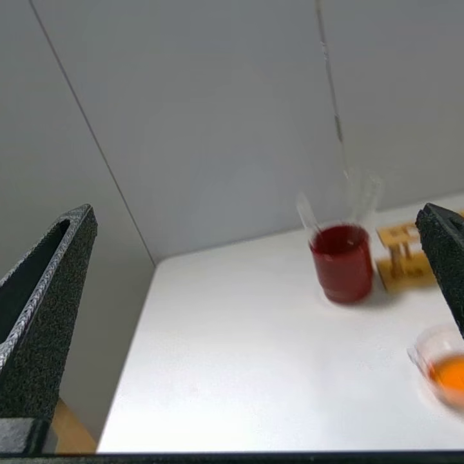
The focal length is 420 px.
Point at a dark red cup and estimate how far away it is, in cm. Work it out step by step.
Pixel: (336, 240)
Endpoints: (337, 225), (347, 303)
Size in pixels = √((347 − 337)² + (303 − 225)²) = 79 px
Actual size ≈ 11.0 cm
Distance from the camera = focal length × actual size / size in pixels = 420 × 11.0 / 79 = 58.5 cm
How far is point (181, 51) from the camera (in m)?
0.640
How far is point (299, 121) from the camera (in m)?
0.683
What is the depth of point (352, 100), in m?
0.658
